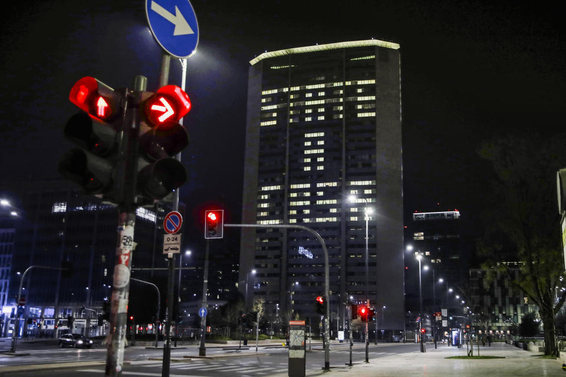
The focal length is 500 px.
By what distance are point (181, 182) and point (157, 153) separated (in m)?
0.40

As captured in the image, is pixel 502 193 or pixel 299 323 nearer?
pixel 299 323

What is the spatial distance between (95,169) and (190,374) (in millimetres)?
19221

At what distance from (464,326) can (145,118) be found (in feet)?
257

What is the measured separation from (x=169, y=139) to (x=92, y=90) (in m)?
0.85

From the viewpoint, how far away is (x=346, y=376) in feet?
68.6

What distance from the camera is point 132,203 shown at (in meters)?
4.70

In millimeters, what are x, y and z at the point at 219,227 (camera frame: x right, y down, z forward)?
(-2315, 1397, 17953)

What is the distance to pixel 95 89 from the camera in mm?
4684

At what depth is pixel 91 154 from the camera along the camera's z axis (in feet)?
14.9

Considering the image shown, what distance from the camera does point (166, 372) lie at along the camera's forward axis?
31.6ft

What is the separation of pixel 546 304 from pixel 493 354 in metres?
8.56

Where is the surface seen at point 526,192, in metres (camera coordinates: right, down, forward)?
(17.90, 0.32, 36.44)

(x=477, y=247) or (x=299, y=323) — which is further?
(x=477, y=247)

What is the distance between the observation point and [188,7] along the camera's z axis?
18.5 ft

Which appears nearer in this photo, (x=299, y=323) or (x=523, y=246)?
(x=299, y=323)

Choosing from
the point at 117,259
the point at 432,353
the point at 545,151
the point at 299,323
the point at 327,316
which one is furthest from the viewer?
the point at 432,353

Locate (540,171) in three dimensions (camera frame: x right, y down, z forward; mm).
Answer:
(18470, -1245, 35531)

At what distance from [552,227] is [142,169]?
3721 centimetres

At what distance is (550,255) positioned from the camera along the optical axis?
3456cm

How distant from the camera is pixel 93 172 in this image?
14.9 ft

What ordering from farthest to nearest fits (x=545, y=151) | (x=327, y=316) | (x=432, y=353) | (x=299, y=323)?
1. (x=432, y=353)
2. (x=545, y=151)
3. (x=327, y=316)
4. (x=299, y=323)

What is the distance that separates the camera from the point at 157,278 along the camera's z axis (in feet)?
261
